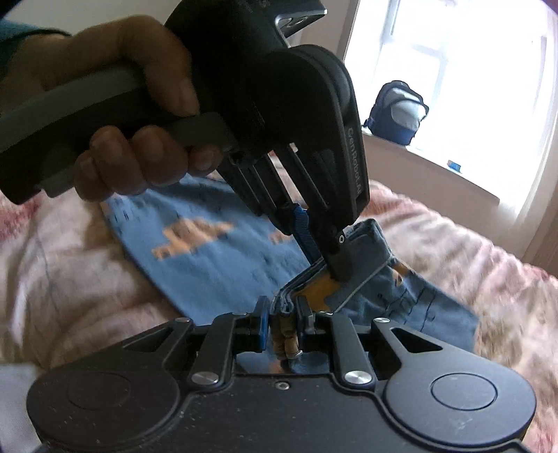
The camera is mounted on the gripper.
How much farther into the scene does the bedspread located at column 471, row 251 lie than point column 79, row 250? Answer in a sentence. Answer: Depth difference is 5.1 in.
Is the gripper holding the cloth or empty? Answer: Holding the cloth
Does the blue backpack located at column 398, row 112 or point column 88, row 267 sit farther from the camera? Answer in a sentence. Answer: The more distant is the blue backpack located at column 398, row 112.
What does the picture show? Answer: A hand-held black gripper pinches a dark blue patterned cloth lying on a pale floral bed, with a bright window behind.
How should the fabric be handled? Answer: Pinch an edge and lift gently
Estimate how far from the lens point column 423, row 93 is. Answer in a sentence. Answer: It's roughly 67.5 in from the lens.
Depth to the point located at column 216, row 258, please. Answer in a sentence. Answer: The point located at column 216, row 258 sits about 9.6 in away.
